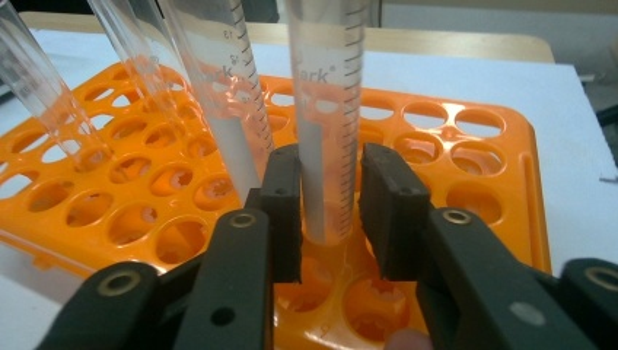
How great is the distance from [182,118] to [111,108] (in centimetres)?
4.6

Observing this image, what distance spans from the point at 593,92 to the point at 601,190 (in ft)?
5.136

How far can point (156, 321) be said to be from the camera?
0.184 feet

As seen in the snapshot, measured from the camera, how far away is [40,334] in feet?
0.456

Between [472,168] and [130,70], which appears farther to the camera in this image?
[130,70]

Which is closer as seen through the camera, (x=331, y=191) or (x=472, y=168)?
(x=331, y=191)

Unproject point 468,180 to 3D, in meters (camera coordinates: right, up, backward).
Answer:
(0.058, -0.002, -0.114)

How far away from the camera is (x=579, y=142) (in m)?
0.188

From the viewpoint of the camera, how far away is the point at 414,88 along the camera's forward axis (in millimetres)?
242

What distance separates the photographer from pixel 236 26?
0.070 metres

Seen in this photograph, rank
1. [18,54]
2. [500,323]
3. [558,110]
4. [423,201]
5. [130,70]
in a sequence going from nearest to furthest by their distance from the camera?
[500,323] → [423,201] → [18,54] → [130,70] → [558,110]

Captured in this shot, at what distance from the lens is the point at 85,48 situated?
35.7cm

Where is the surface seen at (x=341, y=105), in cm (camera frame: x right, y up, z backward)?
(0.7, 1.5, -6.9)

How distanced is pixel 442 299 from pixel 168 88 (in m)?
0.160

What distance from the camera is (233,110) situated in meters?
0.081

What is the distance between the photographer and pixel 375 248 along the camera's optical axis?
8.3cm

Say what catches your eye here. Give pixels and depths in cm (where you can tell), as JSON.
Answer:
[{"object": "clear tube", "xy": [325, 110]}, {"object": "orange rack", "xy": [503, 190], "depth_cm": 10.9}]

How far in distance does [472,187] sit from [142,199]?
0.407ft
